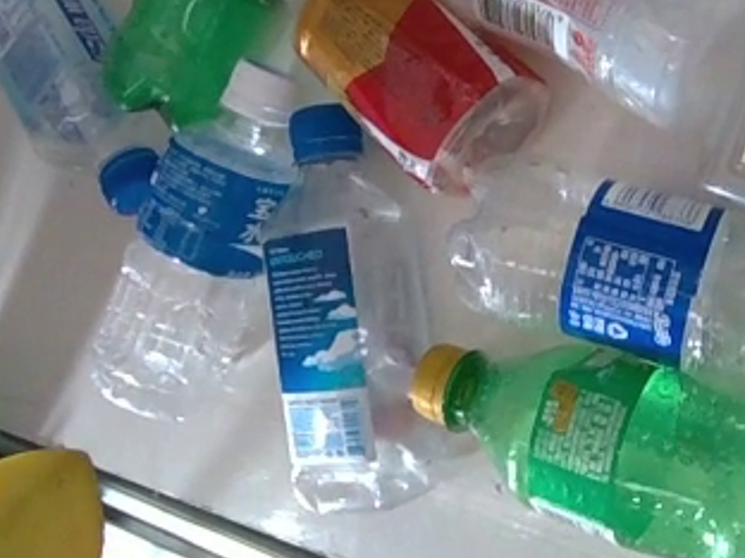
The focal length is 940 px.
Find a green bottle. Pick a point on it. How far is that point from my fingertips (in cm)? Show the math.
Where the fingertips would meet: pixel (431, 499), depth ~ 9.4 cm
Green bottle: pixel (605, 439), depth ~ 30.0 cm
Forward = object depth - fingertip depth = 30.0 - 9.4 = 20.6 cm
Right of the fingertips ~ 5.9 cm
Down from the fingertips ~ 5.5 cm
Distance = sqrt(forward**2 + right**2 + down**2) = sqrt(20.6**2 + 5.9**2 + 5.5**2) = 22.1 cm
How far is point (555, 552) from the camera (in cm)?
36.5
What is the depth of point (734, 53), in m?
0.289
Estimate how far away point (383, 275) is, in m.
0.375
